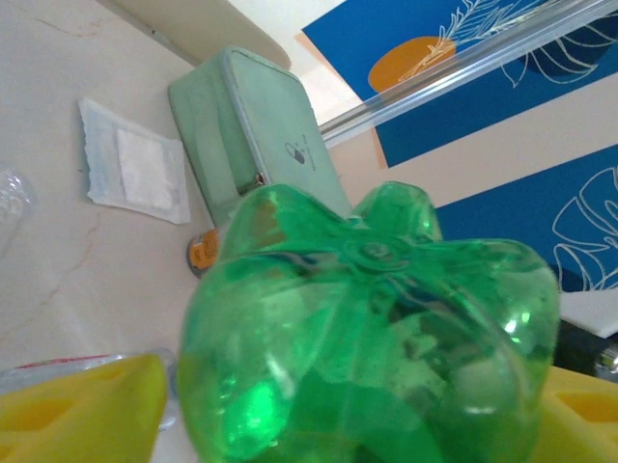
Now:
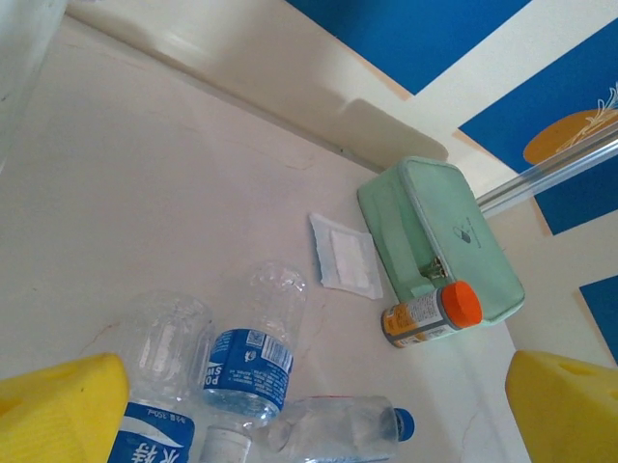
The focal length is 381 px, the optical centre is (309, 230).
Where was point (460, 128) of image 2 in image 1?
[303, 31]
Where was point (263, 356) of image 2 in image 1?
out of view
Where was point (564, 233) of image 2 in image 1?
[398, 166]
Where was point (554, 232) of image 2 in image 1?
[390, 165]
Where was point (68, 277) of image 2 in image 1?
out of view
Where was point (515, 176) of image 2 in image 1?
[359, 103]
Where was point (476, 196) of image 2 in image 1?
[318, 118]
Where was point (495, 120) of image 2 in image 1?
[342, 27]
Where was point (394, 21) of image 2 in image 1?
out of view
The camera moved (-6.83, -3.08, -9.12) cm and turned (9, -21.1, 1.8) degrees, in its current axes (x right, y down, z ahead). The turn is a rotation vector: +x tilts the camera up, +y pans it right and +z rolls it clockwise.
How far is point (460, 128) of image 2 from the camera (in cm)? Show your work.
Match in image 1: (303, 31)
Lens distortion: small
With the camera's turn undone = (303, 31) rotated by (-9, 21.1, -1.8) degrees = (439, 91)
Disparity in y = 91 - 128 = -37 px
Pixels from centre = 91 - 230 = -139 px
Depth = (focal length * move down - pixels from centre * move ahead) / disparity = (381 * (-3.08) - (-139) * (-9.12)) / (-37) = (-1173.48 - 1267.68) / (-37) = -2441.16 / (-37) = 66.0 cm
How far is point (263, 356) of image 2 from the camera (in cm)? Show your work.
Match in image 1: out of view, so can't triangulate
Estimated depth ≈ 27.3 cm
